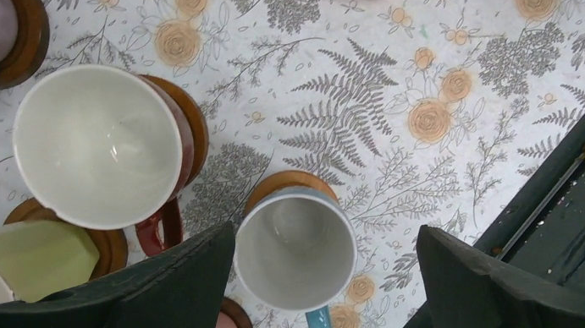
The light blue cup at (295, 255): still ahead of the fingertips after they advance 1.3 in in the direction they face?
yes
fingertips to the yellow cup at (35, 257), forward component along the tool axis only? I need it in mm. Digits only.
46
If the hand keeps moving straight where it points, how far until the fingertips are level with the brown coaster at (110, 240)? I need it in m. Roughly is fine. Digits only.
0.10
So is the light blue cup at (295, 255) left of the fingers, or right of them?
left
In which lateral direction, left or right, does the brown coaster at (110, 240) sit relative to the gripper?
left
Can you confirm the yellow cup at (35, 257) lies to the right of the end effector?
no
